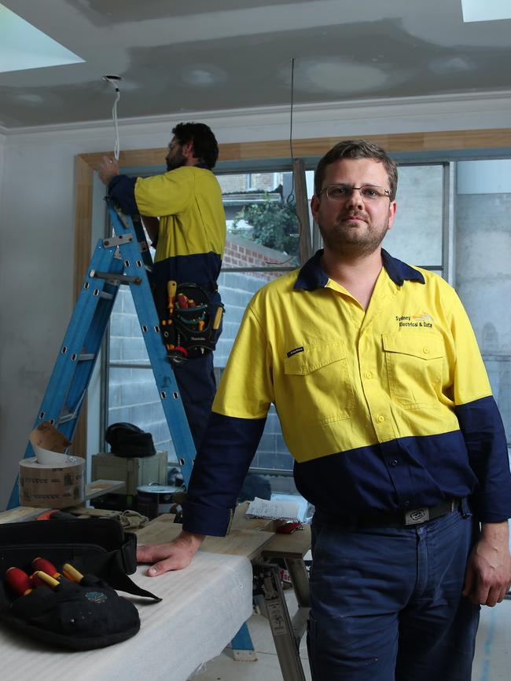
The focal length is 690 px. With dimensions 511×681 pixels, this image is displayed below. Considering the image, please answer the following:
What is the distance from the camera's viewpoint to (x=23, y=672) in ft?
3.34

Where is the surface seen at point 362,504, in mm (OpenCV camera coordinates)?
(224, 345, 1445)

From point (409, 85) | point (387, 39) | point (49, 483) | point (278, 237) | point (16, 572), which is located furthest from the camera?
point (278, 237)

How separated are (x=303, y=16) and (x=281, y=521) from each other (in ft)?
6.94

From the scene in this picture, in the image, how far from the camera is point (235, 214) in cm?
445

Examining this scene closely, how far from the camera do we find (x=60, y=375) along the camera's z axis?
3.25m

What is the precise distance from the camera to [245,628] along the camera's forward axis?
9.59 feet

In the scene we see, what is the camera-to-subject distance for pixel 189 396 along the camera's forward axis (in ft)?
11.0

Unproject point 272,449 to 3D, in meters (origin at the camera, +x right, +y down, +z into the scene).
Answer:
(0.11, 0.70, 4.42)

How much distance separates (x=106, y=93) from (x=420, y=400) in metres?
3.13

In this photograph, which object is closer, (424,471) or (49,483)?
(424,471)

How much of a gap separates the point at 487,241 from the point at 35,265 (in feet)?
9.79

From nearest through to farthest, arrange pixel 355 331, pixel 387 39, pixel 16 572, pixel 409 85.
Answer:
pixel 16 572, pixel 355 331, pixel 387 39, pixel 409 85

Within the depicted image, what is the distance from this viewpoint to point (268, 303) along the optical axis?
1.62 m

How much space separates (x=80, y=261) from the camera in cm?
448

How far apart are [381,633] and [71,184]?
12.6 ft

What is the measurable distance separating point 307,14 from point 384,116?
3.93 ft

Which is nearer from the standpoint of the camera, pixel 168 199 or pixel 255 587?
pixel 255 587

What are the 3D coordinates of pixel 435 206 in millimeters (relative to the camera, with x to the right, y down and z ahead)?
(1060, -789, 4062)

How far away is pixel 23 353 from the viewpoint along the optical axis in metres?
4.66

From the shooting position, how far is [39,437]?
2.67 metres

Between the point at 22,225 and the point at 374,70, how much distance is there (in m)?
2.56

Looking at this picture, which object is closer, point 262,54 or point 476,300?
point 262,54
